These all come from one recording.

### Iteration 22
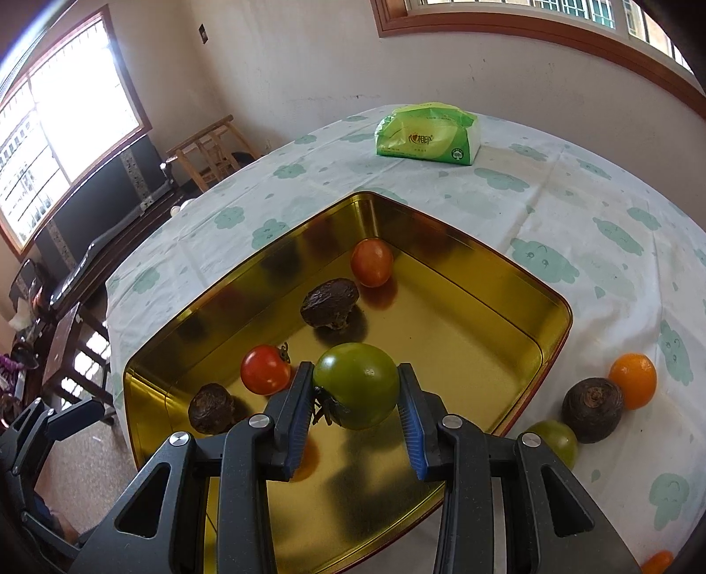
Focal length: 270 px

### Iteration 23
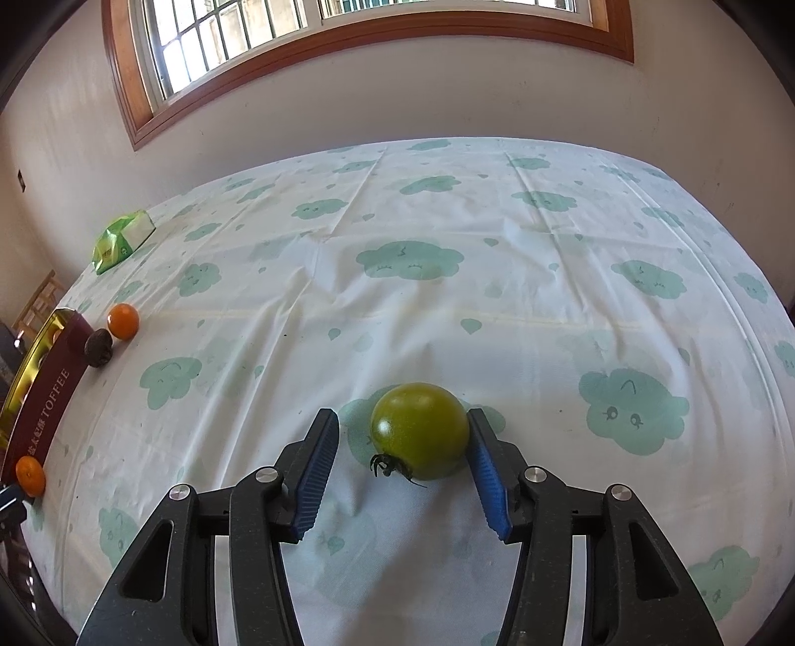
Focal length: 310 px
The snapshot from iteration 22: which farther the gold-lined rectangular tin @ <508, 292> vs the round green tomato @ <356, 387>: the gold-lined rectangular tin
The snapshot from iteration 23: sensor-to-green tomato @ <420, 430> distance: 9.8 cm
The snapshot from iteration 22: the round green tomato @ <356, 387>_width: 3.5 cm
